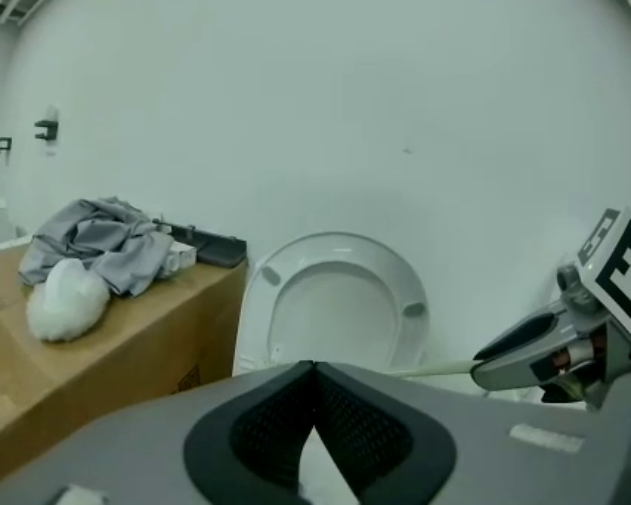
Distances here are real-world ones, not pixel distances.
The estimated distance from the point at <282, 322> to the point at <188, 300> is 18.2 centimetres.
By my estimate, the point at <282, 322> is 40.6 centimetres from the camera.
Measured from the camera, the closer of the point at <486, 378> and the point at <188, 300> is the point at <486, 378>.
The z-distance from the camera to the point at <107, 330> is 23.7 centimetres.
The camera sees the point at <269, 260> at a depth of 38.8 centimetres.
